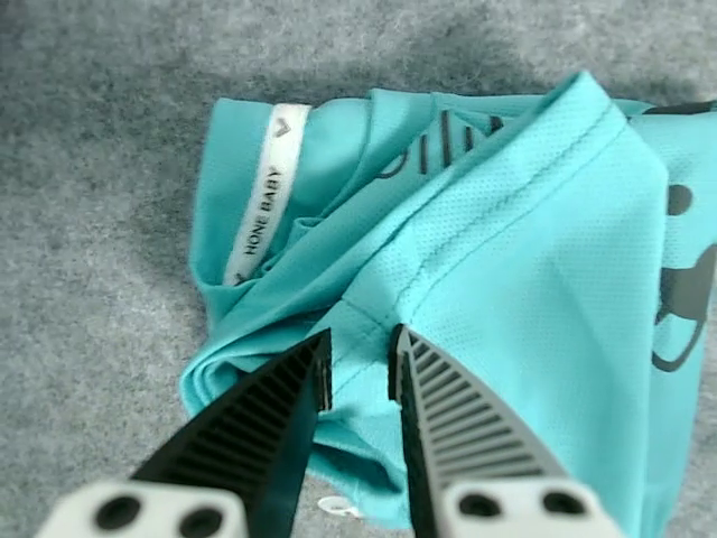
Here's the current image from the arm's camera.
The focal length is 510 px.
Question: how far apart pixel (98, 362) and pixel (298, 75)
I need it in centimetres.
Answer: Approximately 12.2 cm

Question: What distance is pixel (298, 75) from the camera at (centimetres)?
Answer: Approximately 15.1 cm

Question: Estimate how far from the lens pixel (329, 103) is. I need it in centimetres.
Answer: Approximately 13.5 cm

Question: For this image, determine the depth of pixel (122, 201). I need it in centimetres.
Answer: Approximately 16.4 cm

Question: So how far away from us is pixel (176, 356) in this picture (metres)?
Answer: Approximately 0.181 m

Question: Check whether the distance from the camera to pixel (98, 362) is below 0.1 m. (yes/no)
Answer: No

